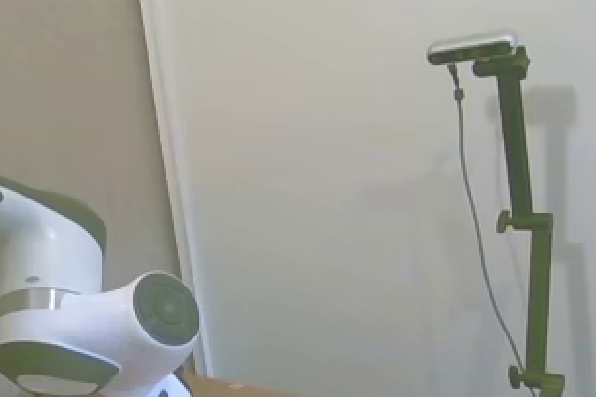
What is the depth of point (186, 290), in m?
0.68
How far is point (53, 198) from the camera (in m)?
0.69
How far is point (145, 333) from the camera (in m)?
0.64
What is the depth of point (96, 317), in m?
0.64
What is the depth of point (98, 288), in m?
0.69
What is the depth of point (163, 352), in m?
0.65
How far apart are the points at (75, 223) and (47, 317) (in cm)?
9.8
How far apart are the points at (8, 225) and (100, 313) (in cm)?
11.8
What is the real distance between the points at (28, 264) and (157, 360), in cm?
13.9
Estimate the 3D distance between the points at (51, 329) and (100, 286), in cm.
7.8
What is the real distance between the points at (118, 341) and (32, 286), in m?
0.09
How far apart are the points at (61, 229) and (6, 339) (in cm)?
11.0
